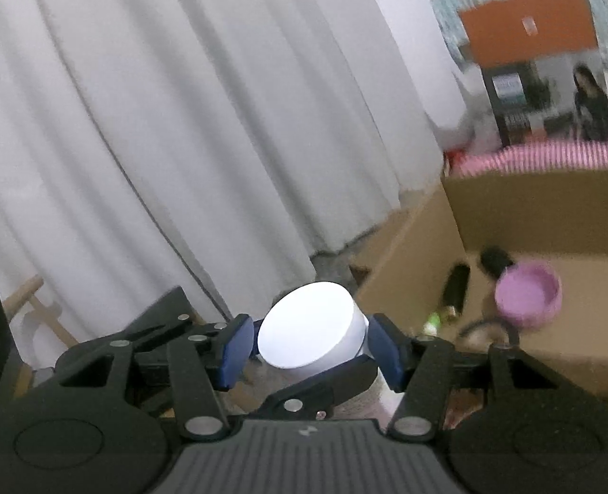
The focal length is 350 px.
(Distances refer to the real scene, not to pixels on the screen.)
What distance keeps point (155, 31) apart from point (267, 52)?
41.3 cm

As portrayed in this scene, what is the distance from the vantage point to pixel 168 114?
981 millimetres

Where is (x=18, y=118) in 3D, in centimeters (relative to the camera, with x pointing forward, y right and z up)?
(71.1, -81.3, 36.4)

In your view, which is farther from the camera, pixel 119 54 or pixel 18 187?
pixel 119 54

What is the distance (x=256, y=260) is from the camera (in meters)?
1.21

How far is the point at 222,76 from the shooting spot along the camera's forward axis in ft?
3.56

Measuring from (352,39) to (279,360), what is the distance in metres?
1.50

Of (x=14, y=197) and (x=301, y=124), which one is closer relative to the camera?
(x=14, y=197)

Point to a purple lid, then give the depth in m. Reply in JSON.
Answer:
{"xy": [528, 298], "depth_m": 0.307}

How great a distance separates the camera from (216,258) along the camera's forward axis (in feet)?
3.60

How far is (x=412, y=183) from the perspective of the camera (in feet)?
5.16

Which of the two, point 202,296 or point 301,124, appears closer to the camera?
point 202,296

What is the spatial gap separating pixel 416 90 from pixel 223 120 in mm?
773

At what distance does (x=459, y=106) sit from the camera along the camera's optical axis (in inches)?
59.16

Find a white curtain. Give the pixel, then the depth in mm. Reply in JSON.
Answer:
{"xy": [138, 115], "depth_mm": 924}

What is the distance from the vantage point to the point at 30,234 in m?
0.77

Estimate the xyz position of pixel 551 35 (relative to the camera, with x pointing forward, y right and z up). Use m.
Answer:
(0.720, 0.736, 0.634)

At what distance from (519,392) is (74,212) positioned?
3.501ft

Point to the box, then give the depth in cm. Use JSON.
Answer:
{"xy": [541, 215], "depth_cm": 31.8}

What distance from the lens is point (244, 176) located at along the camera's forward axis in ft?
3.78
